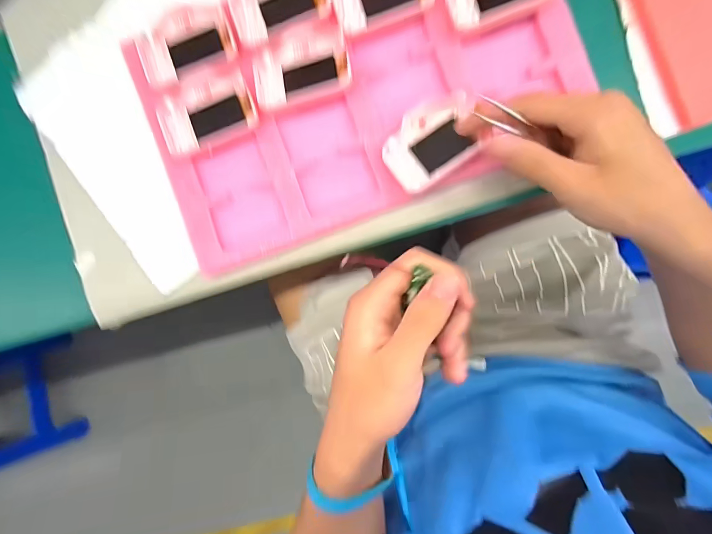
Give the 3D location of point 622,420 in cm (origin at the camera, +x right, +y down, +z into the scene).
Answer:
(22.6, 13.0, 30.8)

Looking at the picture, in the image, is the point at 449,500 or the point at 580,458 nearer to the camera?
the point at 580,458

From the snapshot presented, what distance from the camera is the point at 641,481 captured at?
8.87 inches

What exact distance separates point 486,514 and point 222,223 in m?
0.311

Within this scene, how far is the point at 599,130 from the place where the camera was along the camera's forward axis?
22.2 cm

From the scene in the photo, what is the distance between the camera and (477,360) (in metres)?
0.403

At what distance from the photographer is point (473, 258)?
20.32 inches

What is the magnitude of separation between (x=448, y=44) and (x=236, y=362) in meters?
1.446

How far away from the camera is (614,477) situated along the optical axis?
0.237 meters

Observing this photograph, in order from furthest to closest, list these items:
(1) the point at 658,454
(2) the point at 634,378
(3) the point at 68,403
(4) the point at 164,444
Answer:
(4) the point at 164,444 > (3) the point at 68,403 > (2) the point at 634,378 > (1) the point at 658,454

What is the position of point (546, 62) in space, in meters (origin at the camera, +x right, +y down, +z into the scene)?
(0.159, -0.171, 0.303)

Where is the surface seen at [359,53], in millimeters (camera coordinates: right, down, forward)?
(3, -186, 315)

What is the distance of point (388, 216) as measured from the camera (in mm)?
318

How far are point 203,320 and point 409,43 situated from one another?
4.347 feet

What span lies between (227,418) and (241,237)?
1357 mm

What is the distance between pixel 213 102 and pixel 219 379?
1331mm

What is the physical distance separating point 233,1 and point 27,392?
1167 mm

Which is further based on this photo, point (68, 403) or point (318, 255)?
point (68, 403)

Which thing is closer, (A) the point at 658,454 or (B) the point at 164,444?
(A) the point at 658,454

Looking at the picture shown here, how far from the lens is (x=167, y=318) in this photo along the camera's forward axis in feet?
4.224

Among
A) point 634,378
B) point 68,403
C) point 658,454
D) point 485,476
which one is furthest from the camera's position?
point 68,403

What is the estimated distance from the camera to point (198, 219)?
33.0 centimetres

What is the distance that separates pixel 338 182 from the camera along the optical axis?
12.58 inches
